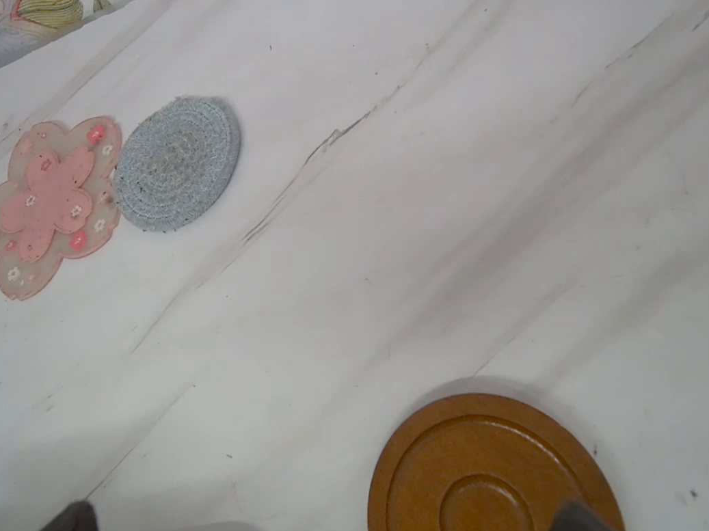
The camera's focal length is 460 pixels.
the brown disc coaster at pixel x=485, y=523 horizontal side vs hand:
right
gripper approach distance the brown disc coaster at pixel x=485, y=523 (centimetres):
7.6
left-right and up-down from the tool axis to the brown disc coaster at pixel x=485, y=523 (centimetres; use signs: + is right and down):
[7.9, 10.6]
